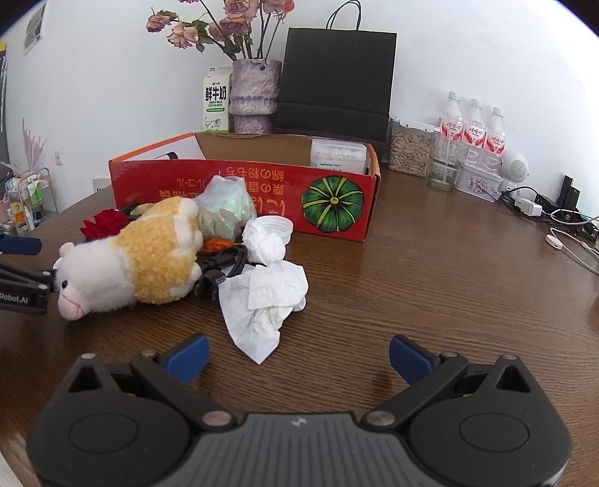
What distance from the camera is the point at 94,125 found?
84.7cm

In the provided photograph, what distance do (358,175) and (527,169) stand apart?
0.594 meters

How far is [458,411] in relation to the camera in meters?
0.052

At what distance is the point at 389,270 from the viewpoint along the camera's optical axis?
0.793 ft

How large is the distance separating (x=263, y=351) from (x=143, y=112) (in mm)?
1030

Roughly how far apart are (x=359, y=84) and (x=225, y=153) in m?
0.322

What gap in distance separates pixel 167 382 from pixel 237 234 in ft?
0.588

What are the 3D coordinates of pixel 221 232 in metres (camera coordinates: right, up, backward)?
(-0.066, 0.032, -0.227)

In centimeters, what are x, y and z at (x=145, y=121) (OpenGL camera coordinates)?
(-56.0, 54.2, -78.8)

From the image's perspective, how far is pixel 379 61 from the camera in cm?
44.4

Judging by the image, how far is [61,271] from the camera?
145 millimetres

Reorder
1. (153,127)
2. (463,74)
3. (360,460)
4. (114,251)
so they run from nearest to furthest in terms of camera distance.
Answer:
(360,460) < (114,251) < (463,74) < (153,127)

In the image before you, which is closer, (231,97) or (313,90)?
(313,90)

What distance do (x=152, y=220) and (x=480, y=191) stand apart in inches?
24.23

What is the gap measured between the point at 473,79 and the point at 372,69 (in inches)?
11.17

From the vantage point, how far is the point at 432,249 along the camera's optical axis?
11.10 inches

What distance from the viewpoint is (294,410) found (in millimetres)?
131

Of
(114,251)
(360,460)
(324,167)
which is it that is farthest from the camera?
(324,167)

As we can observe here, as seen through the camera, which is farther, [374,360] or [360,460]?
[374,360]

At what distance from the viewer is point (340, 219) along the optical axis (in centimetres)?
26.7

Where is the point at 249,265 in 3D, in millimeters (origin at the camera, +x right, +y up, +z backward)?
(-40, 4, -217)

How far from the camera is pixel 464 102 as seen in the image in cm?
49.7

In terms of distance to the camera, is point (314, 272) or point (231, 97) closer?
point (314, 272)
